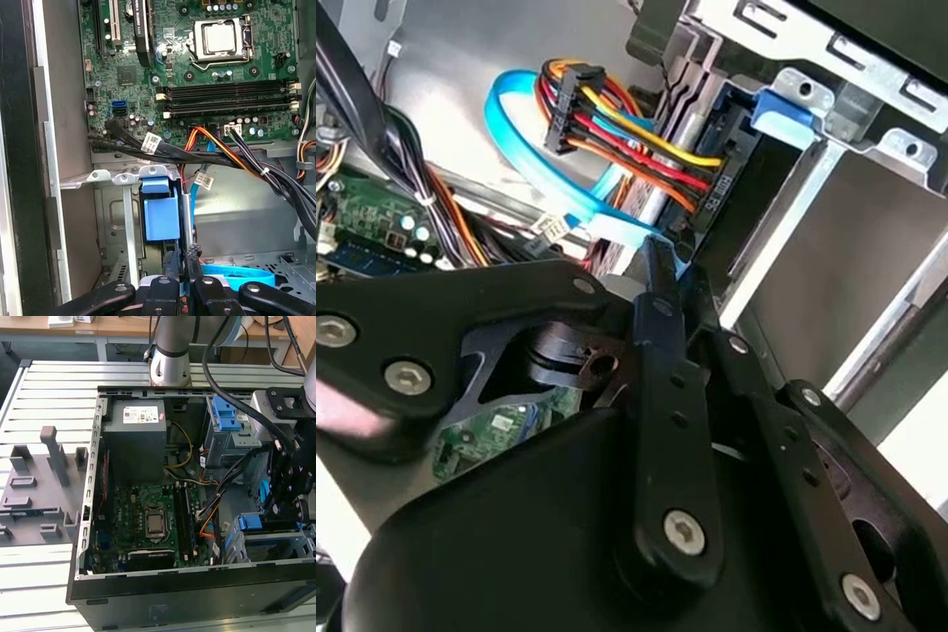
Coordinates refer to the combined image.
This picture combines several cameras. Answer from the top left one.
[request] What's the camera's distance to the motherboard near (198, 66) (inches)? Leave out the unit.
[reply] 11.7
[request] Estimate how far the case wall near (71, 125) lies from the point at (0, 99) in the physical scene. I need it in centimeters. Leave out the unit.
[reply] 10.7
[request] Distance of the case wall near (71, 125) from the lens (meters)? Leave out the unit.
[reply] 0.254
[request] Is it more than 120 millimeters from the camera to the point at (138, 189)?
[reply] yes
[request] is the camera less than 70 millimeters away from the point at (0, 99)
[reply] no
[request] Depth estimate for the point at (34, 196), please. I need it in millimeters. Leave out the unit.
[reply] 148
